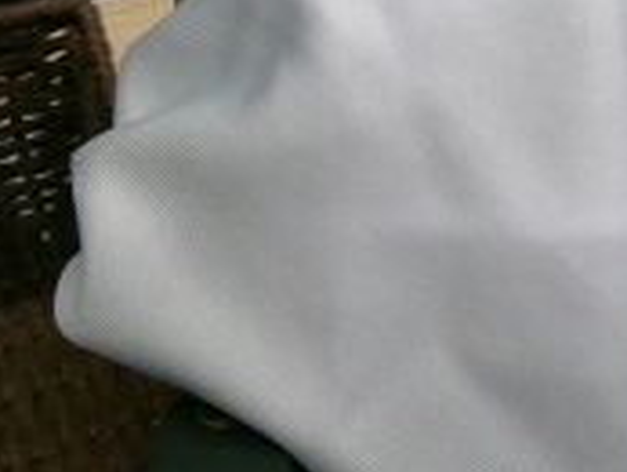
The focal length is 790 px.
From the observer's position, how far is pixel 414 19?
72 millimetres

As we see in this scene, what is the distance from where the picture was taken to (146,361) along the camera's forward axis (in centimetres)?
7.7

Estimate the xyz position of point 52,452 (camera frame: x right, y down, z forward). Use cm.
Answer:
(-9.8, 8.2, 30.6)

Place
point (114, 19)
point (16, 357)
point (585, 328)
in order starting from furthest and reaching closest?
point (114, 19)
point (16, 357)
point (585, 328)

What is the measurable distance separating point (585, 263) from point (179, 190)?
1.50 inches

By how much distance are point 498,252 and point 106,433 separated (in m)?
0.271

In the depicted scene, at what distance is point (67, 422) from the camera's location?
31.3cm

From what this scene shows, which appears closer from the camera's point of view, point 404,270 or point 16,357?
point 404,270

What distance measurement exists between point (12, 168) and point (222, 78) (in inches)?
10.91

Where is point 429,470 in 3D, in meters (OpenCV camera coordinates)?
(0.011, 0.022, 0.071)

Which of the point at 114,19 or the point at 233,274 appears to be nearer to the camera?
the point at 233,274

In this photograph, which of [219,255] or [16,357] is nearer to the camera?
[219,255]

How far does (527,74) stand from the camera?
7.2 cm

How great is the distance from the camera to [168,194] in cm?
7.6

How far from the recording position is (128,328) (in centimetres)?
7.6

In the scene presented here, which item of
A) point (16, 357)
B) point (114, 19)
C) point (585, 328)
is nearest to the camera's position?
point (585, 328)

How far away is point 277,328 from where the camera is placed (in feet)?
0.242

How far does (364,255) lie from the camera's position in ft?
0.237

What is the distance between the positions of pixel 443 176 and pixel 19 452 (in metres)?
0.277

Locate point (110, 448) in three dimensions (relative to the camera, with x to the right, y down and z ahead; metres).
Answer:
(-0.078, 0.082, 0.308)

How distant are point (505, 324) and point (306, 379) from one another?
0.019 meters

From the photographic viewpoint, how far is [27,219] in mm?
356
